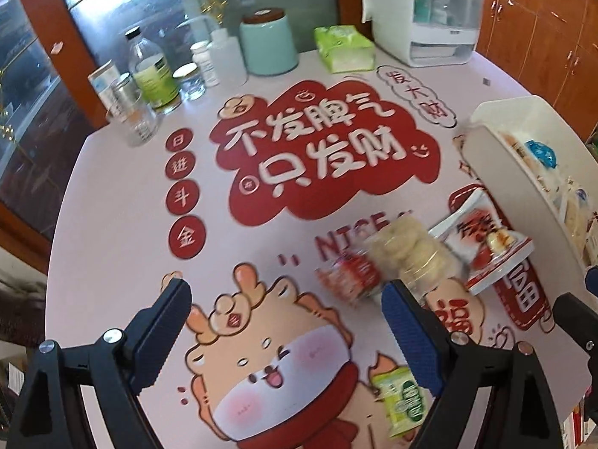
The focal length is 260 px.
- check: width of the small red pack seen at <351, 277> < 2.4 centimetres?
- no
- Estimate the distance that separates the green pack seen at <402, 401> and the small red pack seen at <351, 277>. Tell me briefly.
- roughly 13.3 centimetres
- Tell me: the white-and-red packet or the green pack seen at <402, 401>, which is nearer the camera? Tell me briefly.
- The green pack, it seems.
